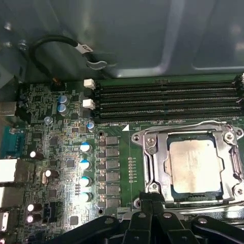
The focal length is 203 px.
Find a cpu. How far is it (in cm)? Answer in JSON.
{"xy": [192, 165], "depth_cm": 17.1}
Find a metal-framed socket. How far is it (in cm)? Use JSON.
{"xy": [150, 153], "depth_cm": 17.9}
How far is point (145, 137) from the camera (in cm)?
18.3
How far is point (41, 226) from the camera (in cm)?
16.3
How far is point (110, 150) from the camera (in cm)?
17.9
